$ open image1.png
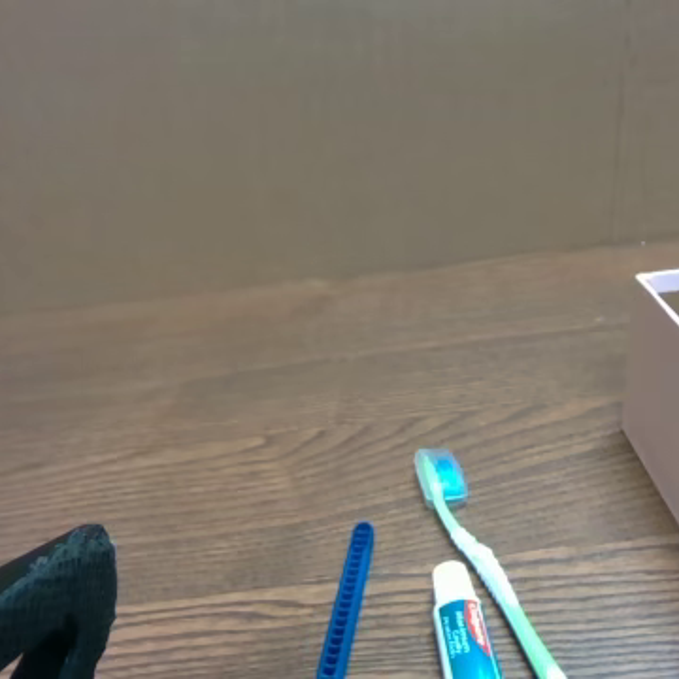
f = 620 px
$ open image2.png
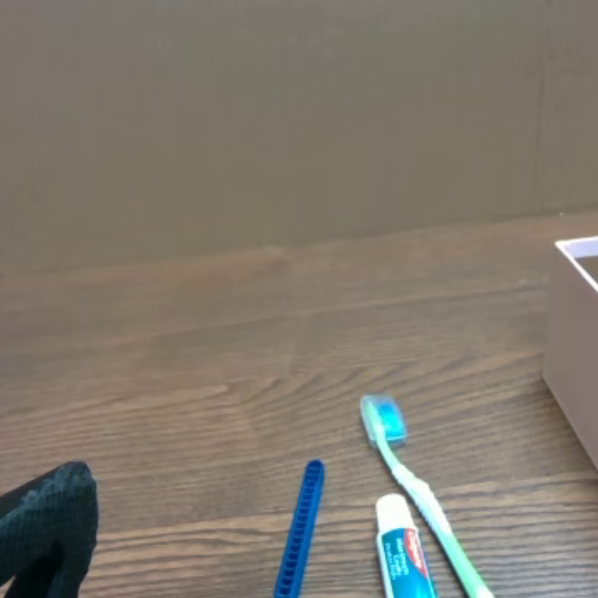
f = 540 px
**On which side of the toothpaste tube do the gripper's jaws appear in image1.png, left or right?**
Left

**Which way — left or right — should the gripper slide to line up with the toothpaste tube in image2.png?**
Right

